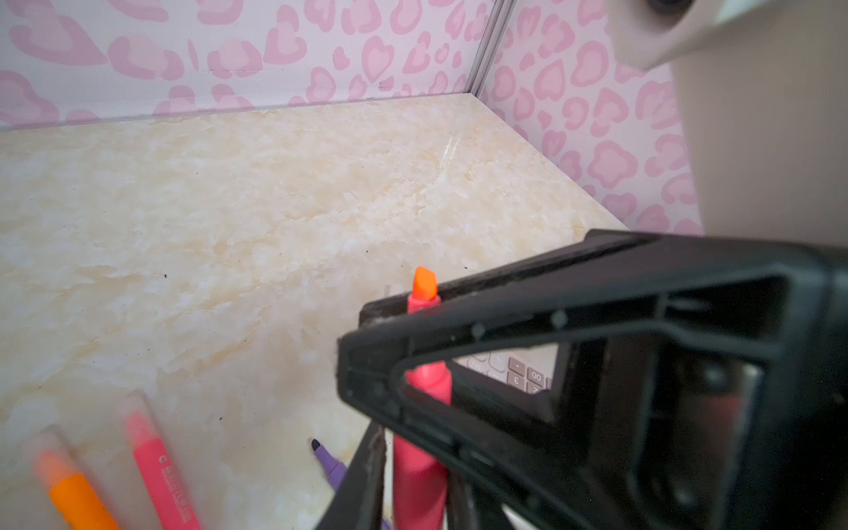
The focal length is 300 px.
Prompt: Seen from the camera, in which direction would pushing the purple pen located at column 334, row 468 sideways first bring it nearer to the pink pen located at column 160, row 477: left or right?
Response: Left.

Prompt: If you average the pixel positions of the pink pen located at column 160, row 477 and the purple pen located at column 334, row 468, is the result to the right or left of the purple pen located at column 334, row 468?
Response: Left.

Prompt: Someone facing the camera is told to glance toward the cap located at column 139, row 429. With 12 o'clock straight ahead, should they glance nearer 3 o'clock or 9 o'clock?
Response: 3 o'clock.

